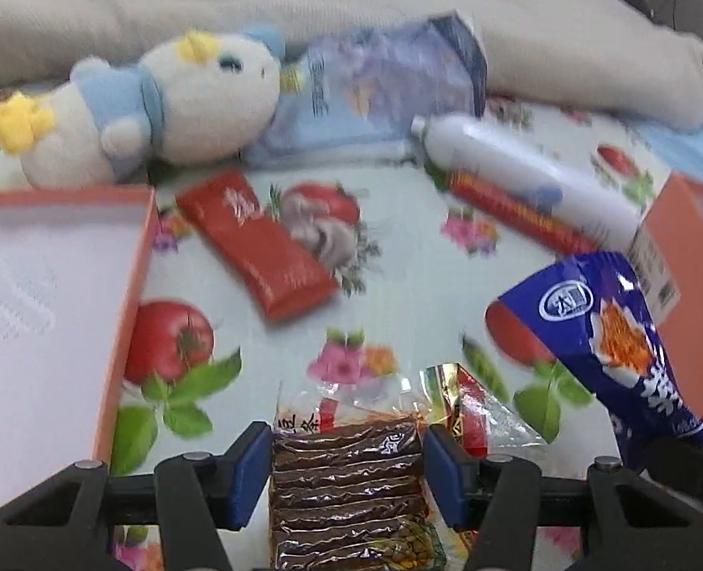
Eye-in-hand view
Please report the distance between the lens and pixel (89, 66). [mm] about 346 mm
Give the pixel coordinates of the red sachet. (255, 241)
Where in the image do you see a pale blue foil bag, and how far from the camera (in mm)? (383, 82), 443 mm
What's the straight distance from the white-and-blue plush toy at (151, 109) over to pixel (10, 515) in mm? about 339 mm
